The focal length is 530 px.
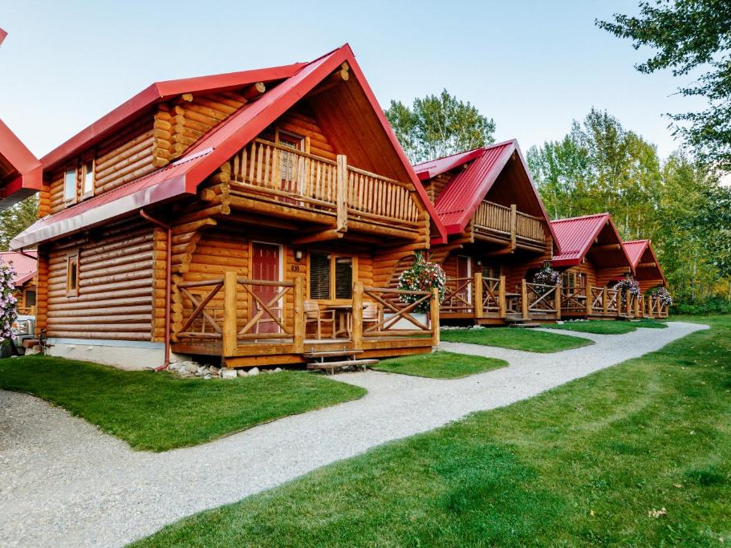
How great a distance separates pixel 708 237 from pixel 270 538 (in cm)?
1149

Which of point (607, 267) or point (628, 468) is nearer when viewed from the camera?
point (628, 468)

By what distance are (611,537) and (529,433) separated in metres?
2.55

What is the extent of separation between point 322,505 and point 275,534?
1.87 ft

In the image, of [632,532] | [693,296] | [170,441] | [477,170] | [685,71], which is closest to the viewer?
[632,532]

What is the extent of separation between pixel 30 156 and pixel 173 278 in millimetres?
4383

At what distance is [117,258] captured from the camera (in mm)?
12102

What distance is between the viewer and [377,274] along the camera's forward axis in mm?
15152

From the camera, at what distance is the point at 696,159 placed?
13.1 metres

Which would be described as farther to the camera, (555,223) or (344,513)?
(555,223)

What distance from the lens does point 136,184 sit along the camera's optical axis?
1139cm

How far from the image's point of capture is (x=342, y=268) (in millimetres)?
14727

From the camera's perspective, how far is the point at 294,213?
10921 mm

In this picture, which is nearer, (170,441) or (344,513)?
(344,513)

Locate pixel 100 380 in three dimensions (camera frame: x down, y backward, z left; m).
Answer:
(1.97, -9.92, 4.90)

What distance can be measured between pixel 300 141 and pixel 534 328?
1093 cm

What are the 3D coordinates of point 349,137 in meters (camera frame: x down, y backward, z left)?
(-3.61, -13.99, 0.42)

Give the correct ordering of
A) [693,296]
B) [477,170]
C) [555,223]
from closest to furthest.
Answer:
[477,170] < [555,223] < [693,296]

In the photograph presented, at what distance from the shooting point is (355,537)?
387 centimetres

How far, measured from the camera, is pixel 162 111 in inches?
458

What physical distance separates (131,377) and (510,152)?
14623mm

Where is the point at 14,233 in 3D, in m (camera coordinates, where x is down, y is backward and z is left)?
(-3.08, -40.42, 26.31)

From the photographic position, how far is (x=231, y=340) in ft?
30.6
